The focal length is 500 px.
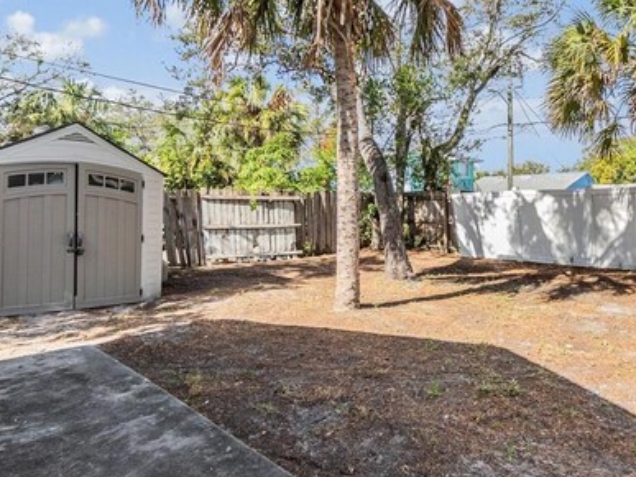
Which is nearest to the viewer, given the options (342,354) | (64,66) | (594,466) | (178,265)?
(594,466)

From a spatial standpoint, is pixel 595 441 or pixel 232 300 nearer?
pixel 595 441

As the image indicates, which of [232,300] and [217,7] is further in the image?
[232,300]

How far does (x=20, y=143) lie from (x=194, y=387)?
4933 millimetres

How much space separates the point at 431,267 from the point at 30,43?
66.1ft

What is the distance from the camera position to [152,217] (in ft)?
27.1

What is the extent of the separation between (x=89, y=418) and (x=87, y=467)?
519 millimetres

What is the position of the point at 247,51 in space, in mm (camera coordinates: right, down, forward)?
(-917, -2539, 6802)

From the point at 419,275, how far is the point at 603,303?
382 centimetres

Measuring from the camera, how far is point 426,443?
9.45 ft

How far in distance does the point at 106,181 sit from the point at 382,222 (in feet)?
14.9

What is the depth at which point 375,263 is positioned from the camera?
11557 mm

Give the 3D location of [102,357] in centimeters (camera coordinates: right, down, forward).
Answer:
(-139, 78, 364)

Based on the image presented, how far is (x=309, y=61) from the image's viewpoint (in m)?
5.61

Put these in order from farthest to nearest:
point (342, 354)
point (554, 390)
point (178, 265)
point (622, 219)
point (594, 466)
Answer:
point (178, 265) > point (622, 219) > point (342, 354) > point (554, 390) > point (594, 466)

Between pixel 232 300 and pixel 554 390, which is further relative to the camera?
pixel 232 300

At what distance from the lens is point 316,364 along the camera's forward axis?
4.46m

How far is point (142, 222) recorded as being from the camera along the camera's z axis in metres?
8.16

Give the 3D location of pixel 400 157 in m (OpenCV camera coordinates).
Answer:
(2.26, -2.20, 13.06)

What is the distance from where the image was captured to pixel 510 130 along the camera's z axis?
15222mm

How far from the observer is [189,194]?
11847 millimetres

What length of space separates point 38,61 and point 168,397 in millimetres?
23528

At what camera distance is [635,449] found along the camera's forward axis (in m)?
2.67
